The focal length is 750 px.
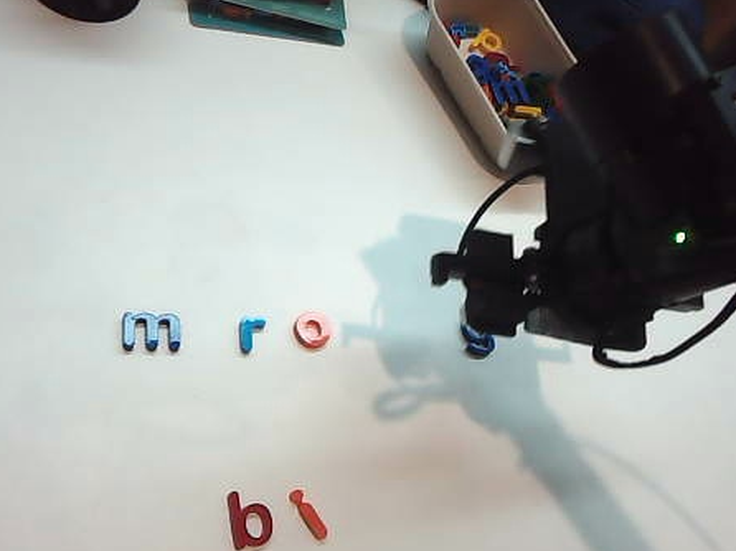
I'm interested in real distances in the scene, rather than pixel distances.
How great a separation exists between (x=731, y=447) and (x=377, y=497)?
1.016 feet

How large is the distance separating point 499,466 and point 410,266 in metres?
0.158

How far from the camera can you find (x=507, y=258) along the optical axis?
1.314 feet

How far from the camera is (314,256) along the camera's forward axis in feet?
1.744

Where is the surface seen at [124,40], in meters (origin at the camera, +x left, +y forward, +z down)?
(0.179, 0.561, -0.173)

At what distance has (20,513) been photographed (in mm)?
384

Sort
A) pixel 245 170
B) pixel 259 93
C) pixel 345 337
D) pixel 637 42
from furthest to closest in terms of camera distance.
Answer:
1. pixel 259 93
2. pixel 245 170
3. pixel 345 337
4. pixel 637 42

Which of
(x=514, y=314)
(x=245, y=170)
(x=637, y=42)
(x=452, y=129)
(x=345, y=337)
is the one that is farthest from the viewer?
(x=452, y=129)

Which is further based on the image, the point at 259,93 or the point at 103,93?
the point at 259,93

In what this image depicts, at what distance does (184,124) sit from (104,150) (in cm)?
6.2

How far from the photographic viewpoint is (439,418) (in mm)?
504

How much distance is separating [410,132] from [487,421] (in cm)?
25.1

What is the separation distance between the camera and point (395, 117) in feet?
2.064

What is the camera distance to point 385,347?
1.694ft

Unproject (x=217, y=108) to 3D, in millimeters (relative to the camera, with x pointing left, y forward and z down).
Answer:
(112, 563, -124)

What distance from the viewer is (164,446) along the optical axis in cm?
42.7

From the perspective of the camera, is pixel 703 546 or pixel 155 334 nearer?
pixel 155 334

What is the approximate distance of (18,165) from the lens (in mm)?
480

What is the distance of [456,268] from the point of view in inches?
15.27

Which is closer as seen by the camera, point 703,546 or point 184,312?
point 184,312

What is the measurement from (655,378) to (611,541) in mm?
149

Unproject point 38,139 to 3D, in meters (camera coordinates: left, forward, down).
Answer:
(0.215, 0.495, -0.089)

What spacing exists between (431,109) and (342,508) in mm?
356
